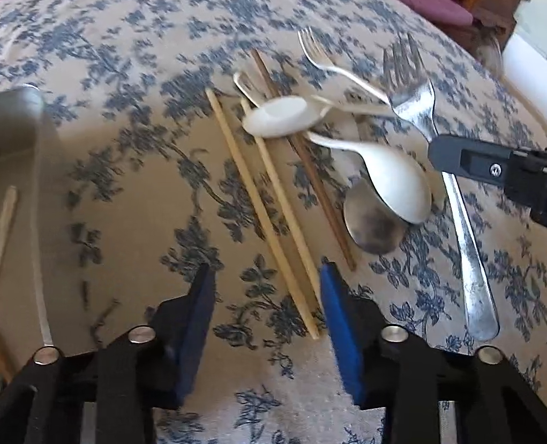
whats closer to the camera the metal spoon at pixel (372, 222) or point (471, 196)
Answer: The metal spoon at pixel (372, 222).
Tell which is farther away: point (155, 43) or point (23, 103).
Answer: Point (155, 43).
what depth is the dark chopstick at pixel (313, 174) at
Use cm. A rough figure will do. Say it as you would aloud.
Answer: Twenty-one centimetres.
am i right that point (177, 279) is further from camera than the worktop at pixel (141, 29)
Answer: Nope.
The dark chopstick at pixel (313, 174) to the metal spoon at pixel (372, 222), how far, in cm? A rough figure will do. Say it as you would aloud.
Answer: Five centimetres.
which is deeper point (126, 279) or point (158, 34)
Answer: Point (158, 34).
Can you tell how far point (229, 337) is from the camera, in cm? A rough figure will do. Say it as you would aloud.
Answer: Fifteen centimetres.
